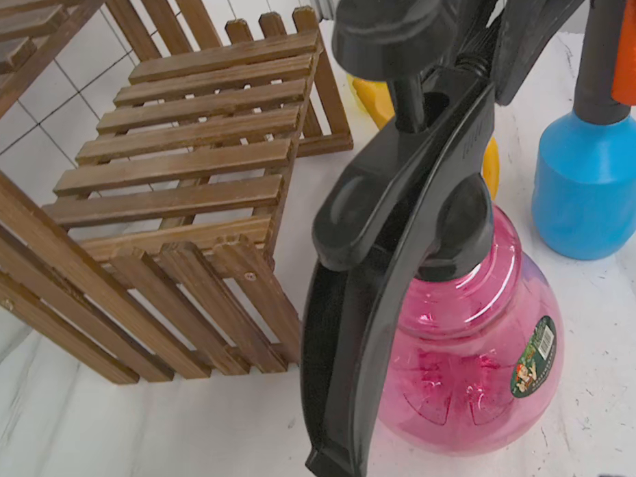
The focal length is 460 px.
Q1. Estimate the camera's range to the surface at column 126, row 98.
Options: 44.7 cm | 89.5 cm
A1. 44.7 cm

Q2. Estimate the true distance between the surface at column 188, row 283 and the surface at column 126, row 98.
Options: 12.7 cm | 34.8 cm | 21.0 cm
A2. 21.0 cm

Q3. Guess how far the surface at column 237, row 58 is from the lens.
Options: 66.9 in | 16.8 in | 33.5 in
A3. 16.8 in

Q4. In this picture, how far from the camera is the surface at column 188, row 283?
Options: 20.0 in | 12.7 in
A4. 12.7 in

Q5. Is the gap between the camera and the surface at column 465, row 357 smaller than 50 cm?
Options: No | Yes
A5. Yes

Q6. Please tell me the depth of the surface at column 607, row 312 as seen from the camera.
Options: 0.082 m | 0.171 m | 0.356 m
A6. 0.356 m

